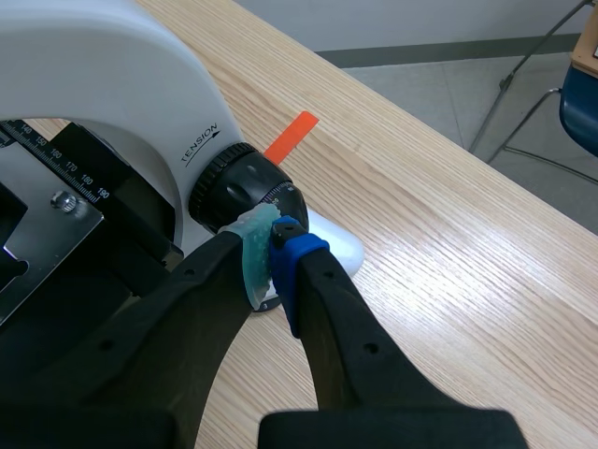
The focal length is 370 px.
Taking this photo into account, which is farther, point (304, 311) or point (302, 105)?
point (302, 105)

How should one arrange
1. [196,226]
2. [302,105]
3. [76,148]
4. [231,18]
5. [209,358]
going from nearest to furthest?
[209,358]
[76,148]
[196,226]
[302,105]
[231,18]

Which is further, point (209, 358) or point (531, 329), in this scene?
point (531, 329)

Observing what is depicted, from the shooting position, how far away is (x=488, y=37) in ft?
4.45

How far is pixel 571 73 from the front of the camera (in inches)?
33.20

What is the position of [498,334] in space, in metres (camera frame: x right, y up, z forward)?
(0.173, -0.100, 0.325)

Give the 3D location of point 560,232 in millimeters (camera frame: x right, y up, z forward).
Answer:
(252, -10, 356)

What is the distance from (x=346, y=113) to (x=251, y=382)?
284 millimetres

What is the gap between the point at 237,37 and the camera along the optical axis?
0.43m

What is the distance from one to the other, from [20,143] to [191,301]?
13.1cm

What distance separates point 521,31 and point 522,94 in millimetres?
223

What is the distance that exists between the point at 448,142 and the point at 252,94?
0.22 metres

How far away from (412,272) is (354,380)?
0.30m

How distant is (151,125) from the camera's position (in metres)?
0.15

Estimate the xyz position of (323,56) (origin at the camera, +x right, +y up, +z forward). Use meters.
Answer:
(0.069, 0.609, 1.338)

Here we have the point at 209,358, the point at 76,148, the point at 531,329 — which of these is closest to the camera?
the point at 209,358

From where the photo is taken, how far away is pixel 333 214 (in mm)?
361

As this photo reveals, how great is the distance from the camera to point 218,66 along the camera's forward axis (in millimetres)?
415

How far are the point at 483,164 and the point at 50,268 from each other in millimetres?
382

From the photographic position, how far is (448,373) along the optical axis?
0.31 m

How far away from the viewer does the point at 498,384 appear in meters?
0.31

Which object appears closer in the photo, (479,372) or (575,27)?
(479,372)

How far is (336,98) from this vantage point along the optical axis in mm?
405
